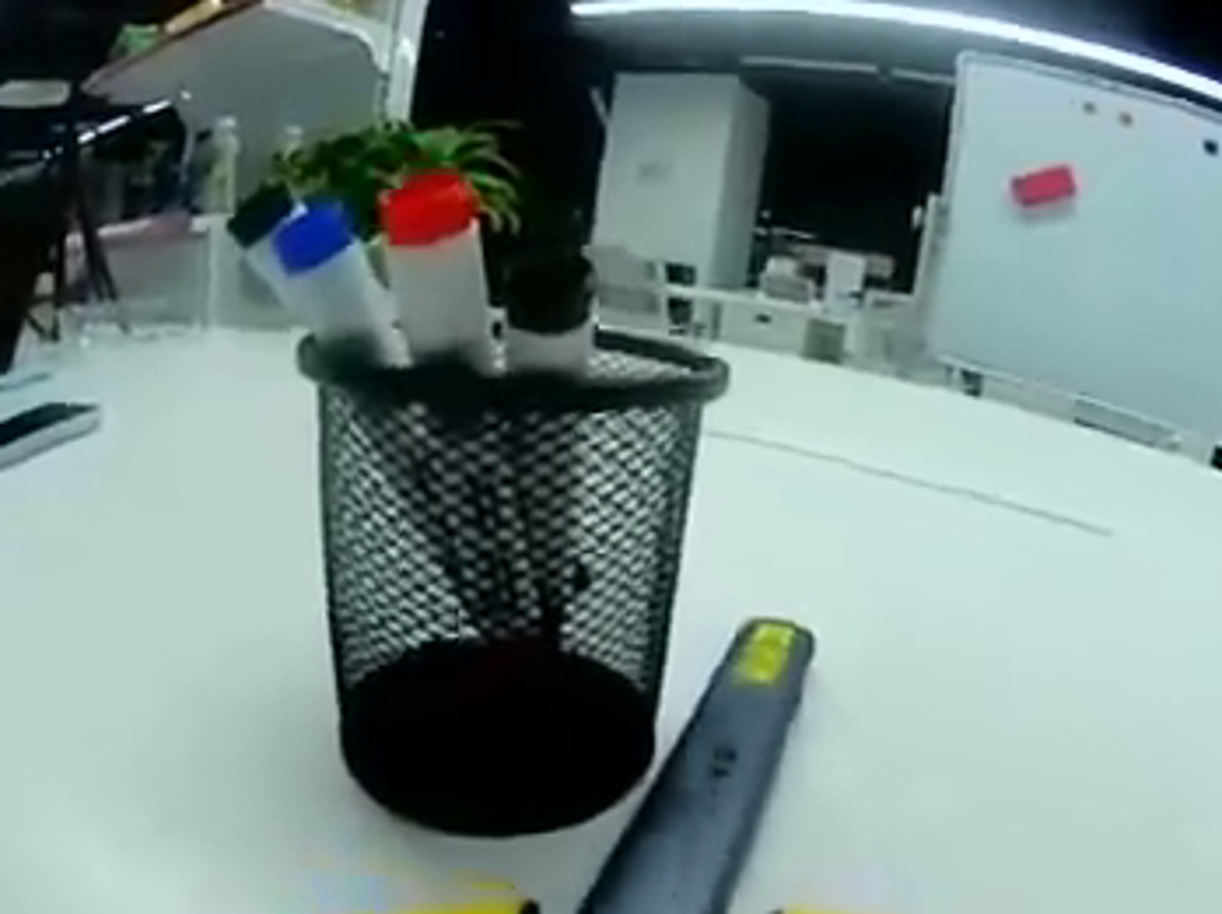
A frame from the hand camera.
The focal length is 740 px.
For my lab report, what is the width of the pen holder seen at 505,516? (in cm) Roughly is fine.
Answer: Approximately 7 cm.
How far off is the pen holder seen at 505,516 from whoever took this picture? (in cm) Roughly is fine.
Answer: Depth: 12 cm.
